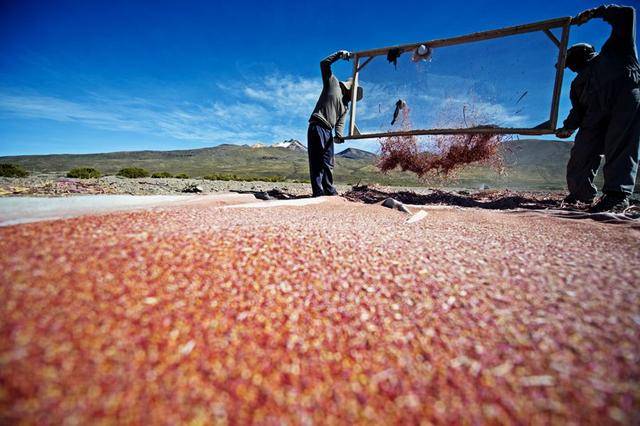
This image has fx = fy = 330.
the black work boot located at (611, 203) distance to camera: 2.63 m
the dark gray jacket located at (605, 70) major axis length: 1.07 m
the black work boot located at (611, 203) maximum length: 0.32 m
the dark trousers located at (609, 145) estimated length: 1.02 m
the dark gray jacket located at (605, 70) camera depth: 2.75 m
